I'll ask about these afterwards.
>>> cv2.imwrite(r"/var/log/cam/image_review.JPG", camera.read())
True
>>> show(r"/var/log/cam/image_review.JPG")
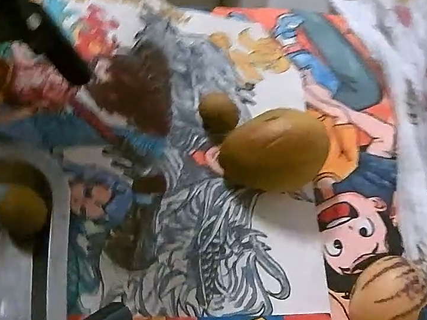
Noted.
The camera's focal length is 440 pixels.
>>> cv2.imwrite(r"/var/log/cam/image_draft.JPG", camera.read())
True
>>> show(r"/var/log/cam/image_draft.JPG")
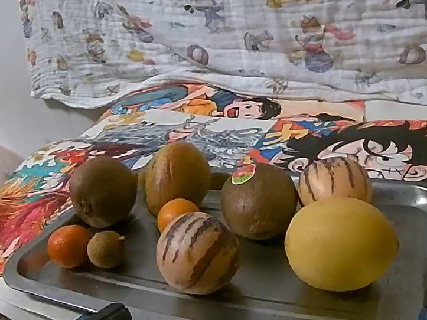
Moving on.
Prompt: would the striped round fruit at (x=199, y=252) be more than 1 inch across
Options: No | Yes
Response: Yes

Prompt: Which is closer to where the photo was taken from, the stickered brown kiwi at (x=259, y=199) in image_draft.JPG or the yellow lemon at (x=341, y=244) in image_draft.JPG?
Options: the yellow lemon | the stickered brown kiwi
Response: the yellow lemon

